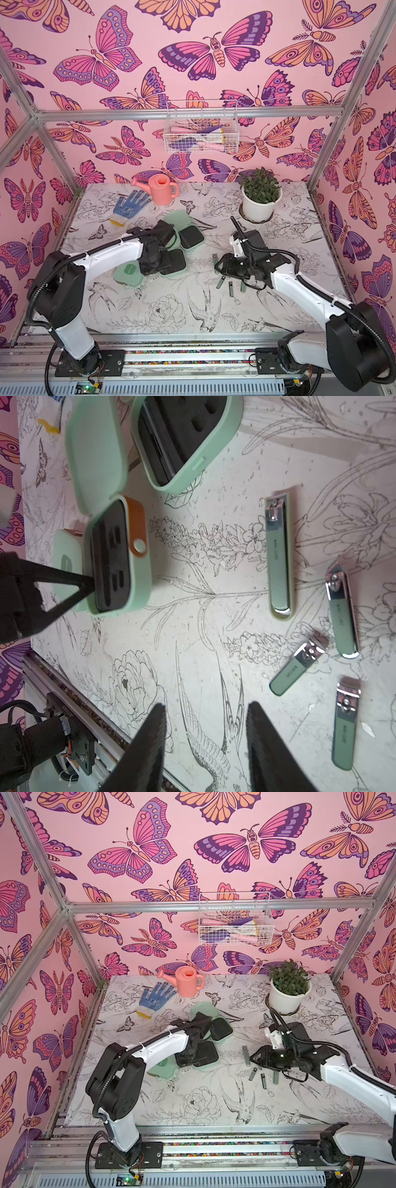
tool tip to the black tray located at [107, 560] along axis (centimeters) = 16.1
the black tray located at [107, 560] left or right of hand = left
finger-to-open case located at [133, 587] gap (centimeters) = 13.7
